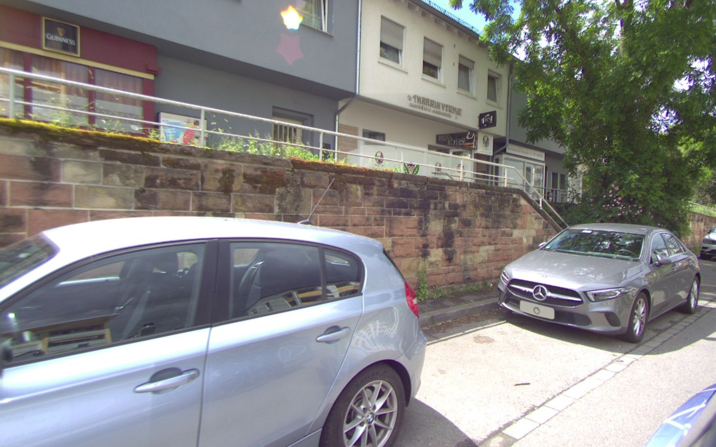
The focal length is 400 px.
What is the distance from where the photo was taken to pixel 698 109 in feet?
39.0

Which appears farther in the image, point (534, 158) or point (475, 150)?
point (534, 158)

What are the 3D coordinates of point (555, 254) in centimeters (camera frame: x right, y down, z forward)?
(293, 44, 586)

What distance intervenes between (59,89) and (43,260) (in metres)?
3.16

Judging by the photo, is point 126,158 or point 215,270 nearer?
point 215,270

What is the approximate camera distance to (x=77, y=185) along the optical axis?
135 inches

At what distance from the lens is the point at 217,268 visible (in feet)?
10.3

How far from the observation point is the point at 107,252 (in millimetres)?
1636

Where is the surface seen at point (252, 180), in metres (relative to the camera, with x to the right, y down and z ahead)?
(-1.18, -0.46, 4.45)

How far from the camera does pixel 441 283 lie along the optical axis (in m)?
6.65

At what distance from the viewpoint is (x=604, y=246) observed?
691 centimetres

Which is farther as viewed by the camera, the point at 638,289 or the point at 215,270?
the point at 638,289

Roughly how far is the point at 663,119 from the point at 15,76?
15.4 m

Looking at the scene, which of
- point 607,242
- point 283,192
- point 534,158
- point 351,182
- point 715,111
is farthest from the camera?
point 534,158

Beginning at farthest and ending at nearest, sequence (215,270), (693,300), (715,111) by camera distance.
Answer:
(715,111) → (693,300) → (215,270)

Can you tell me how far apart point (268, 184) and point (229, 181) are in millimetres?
457

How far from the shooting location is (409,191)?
6.04 metres

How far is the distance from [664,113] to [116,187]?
1467 cm

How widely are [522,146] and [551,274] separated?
569 inches

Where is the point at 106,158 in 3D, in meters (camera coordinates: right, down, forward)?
(-2.27, -0.57, 3.59)

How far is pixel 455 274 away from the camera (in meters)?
6.87

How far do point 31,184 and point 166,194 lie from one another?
1.01 metres

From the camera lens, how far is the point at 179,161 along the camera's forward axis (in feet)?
13.0
